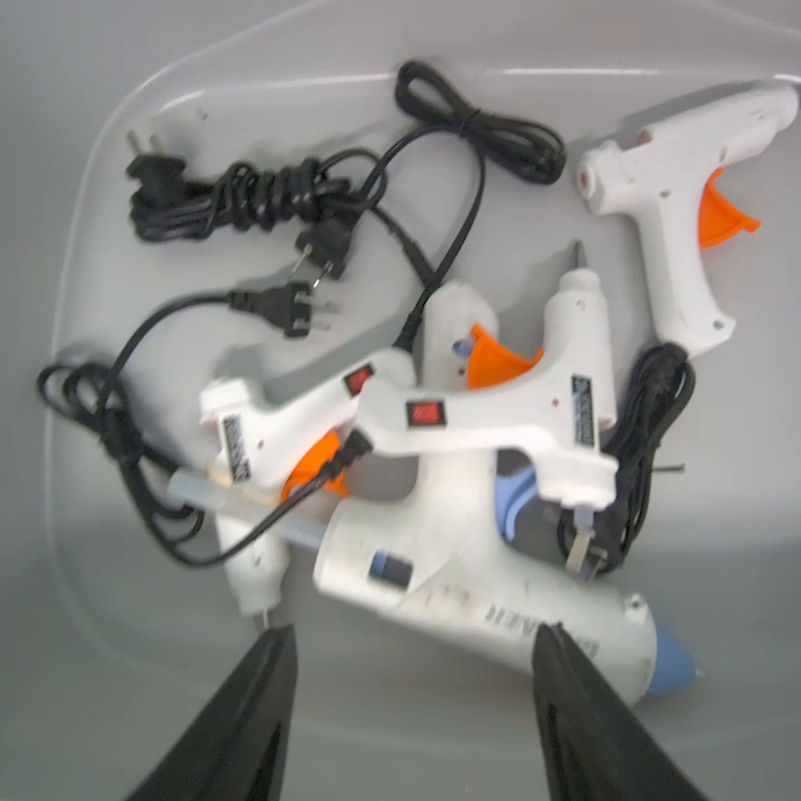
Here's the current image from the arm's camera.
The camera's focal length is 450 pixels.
Q1. Would pushing the white glue gun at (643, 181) to the left, as seen from the camera, move it toward the plug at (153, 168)?
A1. Yes.

Q2. If this photo were rotated a full 360 degrees, would the white glue gun end up to the right or left of the plug?
A2. Right.

